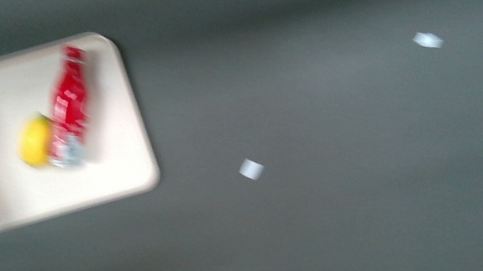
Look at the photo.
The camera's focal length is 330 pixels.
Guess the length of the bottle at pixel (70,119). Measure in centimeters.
around 19.2 cm
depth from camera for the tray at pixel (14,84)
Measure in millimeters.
around 524 mm
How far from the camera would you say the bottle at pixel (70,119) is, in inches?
around 19.8 in
